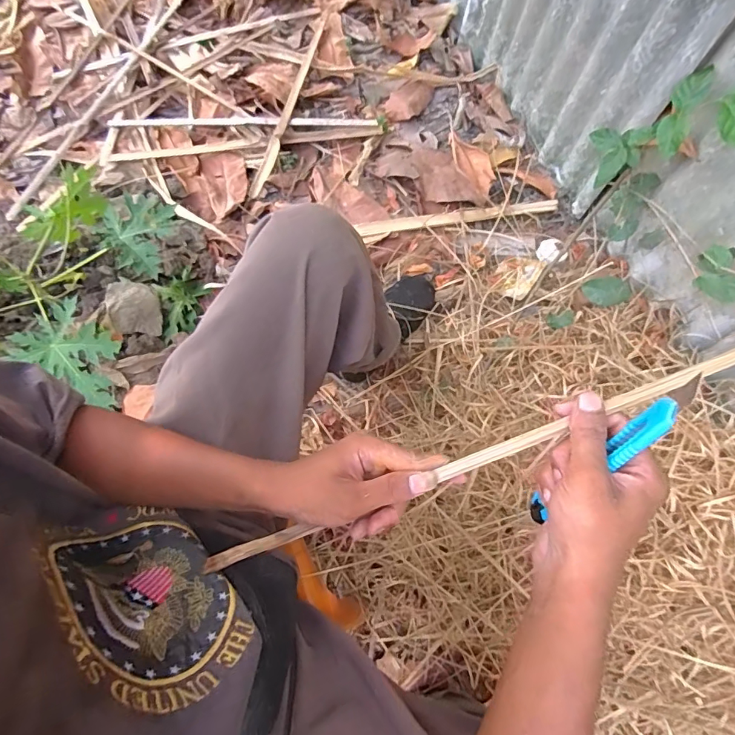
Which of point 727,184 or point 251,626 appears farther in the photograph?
point 727,184

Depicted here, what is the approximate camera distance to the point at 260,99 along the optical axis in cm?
107.2

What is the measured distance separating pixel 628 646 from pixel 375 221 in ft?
2.720

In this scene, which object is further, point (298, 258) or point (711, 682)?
point (711, 682)

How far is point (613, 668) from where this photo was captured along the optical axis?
59.5 cm

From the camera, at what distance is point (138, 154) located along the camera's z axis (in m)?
1.003

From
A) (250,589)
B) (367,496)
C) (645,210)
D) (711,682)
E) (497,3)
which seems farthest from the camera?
(497,3)

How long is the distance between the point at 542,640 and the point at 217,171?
1.035 metres

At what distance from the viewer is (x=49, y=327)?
0.656 meters

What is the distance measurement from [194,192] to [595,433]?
963 millimetres

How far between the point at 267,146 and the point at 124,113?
13.91 inches

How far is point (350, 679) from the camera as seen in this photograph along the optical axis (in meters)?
0.433

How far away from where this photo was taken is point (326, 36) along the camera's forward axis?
3.817 ft

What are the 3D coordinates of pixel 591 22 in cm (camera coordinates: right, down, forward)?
(39.4, -60.7, 81.7)

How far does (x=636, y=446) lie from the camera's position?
27.7cm

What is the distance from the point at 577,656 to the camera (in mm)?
267

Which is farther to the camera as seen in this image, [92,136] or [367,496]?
[92,136]

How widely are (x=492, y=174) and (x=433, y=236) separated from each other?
209mm

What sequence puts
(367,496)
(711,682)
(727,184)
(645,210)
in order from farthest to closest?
(645,210) > (727,184) > (711,682) > (367,496)

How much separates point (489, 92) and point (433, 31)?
273 millimetres

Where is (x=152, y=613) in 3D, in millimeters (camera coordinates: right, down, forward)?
(-161, 184, 348)

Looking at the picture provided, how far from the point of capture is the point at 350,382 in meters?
0.867

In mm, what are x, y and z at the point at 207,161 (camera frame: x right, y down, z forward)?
(-349, -450, 1016)
